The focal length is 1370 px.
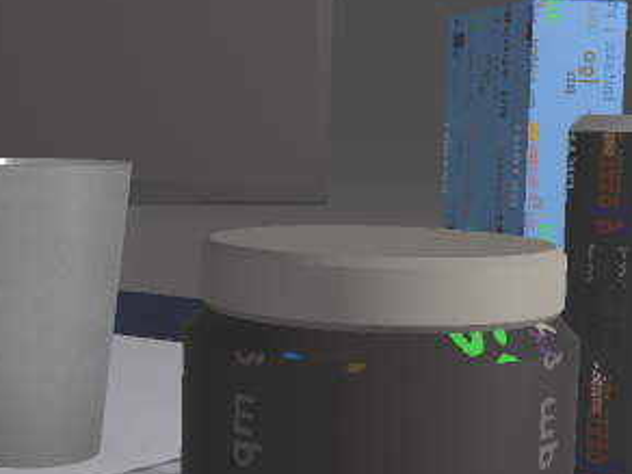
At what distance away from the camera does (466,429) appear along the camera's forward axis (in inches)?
10.42

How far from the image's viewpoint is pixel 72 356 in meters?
0.502

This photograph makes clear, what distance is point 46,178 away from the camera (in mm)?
484

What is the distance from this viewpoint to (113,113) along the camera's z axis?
26.49 inches

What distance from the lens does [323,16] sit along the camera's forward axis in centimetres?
71.3

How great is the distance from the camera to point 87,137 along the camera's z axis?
0.669 metres

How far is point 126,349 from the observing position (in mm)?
763

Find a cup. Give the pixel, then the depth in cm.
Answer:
[31, 301], 49.1 cm

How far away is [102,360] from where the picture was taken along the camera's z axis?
0.517 meters
